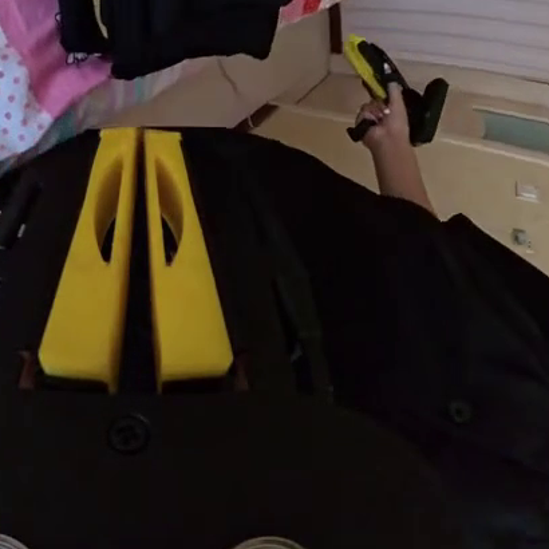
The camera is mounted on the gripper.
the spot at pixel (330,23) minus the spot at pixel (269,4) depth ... 176.8 cm
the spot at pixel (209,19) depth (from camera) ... 34.9 cm
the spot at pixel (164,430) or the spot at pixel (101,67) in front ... The spot at pixel (164,430)
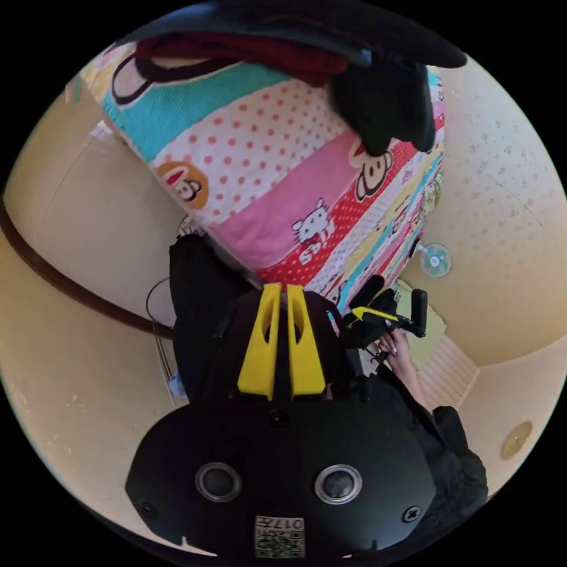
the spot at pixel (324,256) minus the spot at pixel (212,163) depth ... 24.7 cm
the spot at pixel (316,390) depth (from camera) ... 6.0 cm
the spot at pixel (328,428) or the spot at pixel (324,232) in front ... The spot at pixel (328,428)
